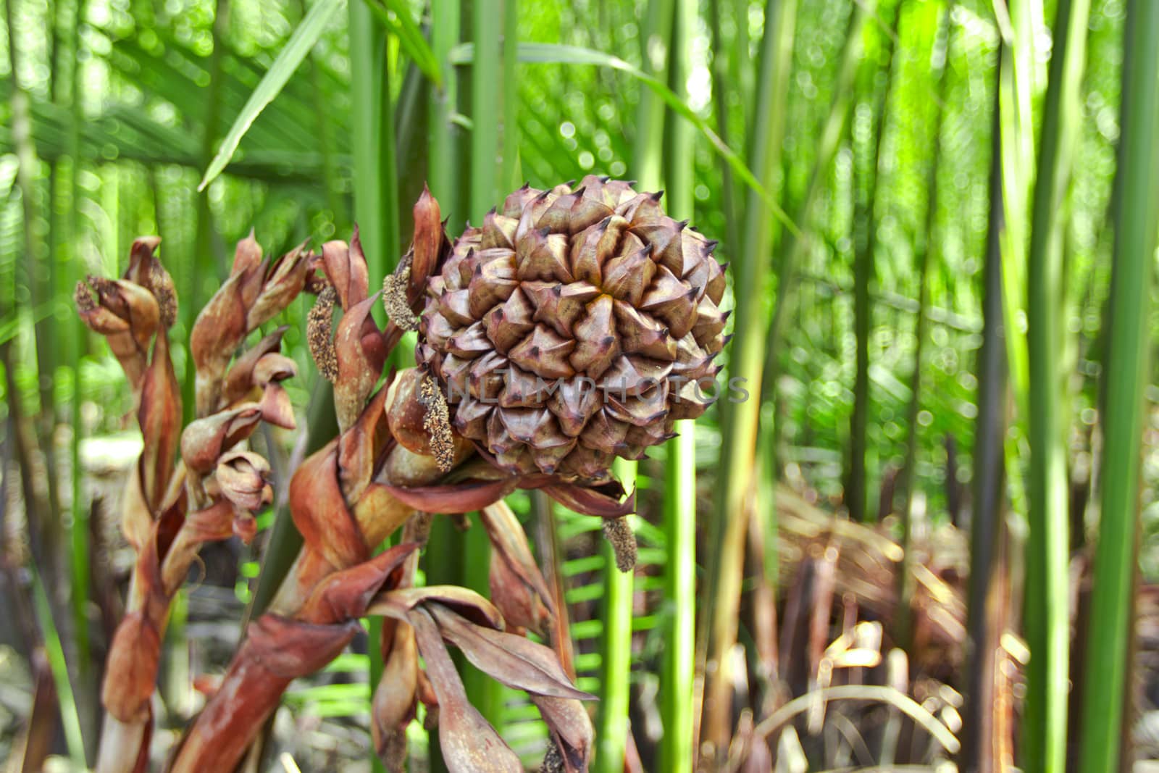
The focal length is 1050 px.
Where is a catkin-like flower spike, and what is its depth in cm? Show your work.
Pixel: (437, 424)
Opposite edges: (428, 376), (446, 471)
Span in the image = √((446 - 428)² + (471 - 376)²) = 97 px
Real span ≈ 7.3 cm
Distance from the camera = focal length · real span / span in the image = 1050 · 7.3 / 97 = 79.0 cm
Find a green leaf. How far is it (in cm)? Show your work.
Pixel: (653, 85)
Opposite edges: (465, 43), (799, 231)
Span in the image = √((799 - 465)² + (231 - 43)²) = 383 px
Real span ≈ 37.3 cm
Distance from the camera = focal length · real span / span in the image = 1050 · 37.3 / 383 = 102.3 cm
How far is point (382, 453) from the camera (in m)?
0.899
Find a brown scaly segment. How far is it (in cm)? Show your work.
Pixel: (574, 327)
Opposite edges: (451, 419), (699, 234)
Span in the image = √((699 - 451)² + (419 - 234)²) = 309 px
Real span ≈ 22.9 cm
Distance from the camera = focal length · real span / span in the image = 1050 · 22.9 / 309 = 77.8 cm
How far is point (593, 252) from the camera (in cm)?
77.3
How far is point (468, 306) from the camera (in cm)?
78.9
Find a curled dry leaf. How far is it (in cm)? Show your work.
Pixel: (243, 313)
Opposite edges: (198, 415), (303, 245)
Span in the image = √((303 - 198)² + (415 - 245)²) = 200 px
Real span ≈ 18.9 cm
Distance from the camera = focal length · real span / span in the image = 1050 · 18.9 / 200 = 99.2 cm
